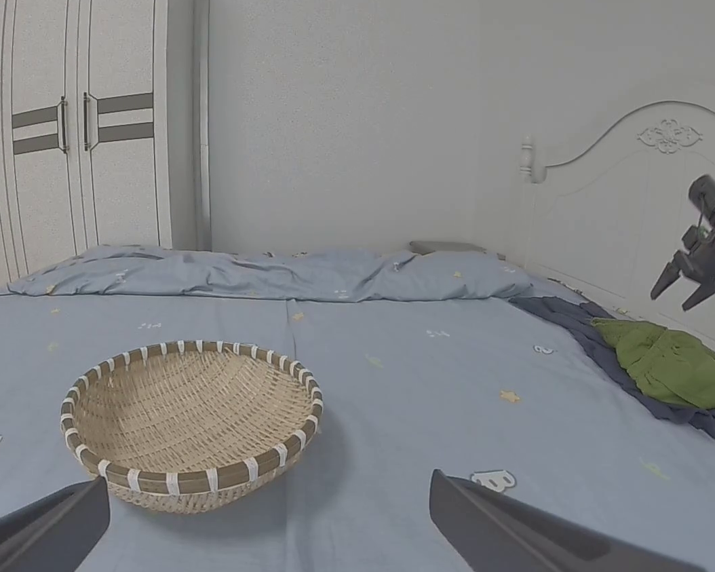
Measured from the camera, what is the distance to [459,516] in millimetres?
84

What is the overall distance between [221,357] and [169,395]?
0.088m

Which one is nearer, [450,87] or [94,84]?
[94,84]

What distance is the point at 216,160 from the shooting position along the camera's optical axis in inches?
67.44

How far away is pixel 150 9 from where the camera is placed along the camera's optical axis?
1016 millimetres

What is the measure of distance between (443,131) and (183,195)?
1.461m

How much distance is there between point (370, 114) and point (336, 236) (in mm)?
698

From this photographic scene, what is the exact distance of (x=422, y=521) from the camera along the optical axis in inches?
11.58

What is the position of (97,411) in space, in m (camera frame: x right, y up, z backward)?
(-0.288, -0.143, -0.309)

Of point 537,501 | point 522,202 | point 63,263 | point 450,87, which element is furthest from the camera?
point 450,87

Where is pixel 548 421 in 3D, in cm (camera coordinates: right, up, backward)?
(28.2, -18.6, -47.4)

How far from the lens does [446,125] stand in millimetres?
1966

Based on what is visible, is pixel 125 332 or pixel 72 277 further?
pixel 72 277

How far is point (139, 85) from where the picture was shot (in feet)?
3.584

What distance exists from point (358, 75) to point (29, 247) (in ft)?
6.119

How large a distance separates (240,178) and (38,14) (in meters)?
1.275

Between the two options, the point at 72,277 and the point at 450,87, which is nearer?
the point at 72,277

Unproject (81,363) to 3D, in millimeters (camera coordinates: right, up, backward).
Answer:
(-455, -128, -459)

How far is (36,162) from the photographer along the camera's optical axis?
1036mm

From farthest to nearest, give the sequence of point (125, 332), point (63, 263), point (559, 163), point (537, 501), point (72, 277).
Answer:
point (559, 163)
point (63, 263)
point (72, 277)
point (125, 332)
point (537, 501)

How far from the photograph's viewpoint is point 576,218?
127.1 cm

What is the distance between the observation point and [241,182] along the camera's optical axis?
1782 millimetres

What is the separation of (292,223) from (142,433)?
5.428 feet
